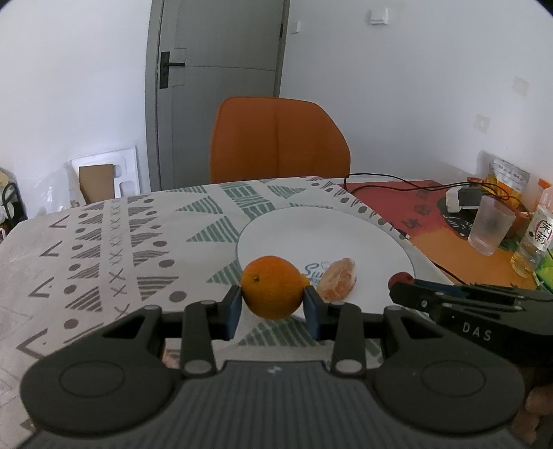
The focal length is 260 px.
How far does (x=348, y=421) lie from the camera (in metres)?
0.04

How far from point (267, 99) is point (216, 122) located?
21.1 cm

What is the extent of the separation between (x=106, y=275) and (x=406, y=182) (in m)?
0.74

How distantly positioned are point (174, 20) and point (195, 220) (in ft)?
4.81

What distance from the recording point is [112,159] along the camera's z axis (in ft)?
4.32

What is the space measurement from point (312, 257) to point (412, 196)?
1.368 ft

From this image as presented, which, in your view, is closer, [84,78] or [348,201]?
[348,201]

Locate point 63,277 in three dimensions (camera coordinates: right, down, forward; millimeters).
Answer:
(-261, 58, 234)

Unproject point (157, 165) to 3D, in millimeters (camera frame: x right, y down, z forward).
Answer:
(-755, -418, 1496)

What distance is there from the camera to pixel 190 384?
51mm

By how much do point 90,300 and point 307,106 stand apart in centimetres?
81.9

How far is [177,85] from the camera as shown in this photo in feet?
4.23

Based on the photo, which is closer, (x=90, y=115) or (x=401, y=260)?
(x=401, y=260)

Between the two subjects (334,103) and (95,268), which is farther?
(334,103)

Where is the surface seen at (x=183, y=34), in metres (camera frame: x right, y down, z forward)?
(-0.539, -1.159, 1.120)

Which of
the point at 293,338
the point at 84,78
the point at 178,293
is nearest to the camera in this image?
the point at 293,338

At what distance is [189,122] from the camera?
1.45 m

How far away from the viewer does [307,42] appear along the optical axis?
121.0cm

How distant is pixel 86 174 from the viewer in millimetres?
1244

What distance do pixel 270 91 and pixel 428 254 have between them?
157.6cm

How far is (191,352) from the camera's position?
0.07m

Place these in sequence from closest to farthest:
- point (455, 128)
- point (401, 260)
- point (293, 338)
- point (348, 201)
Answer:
point (293, 338) < point (401, 260) < point (348, 201) < point (455, 128)

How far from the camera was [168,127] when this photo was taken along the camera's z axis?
1.41m
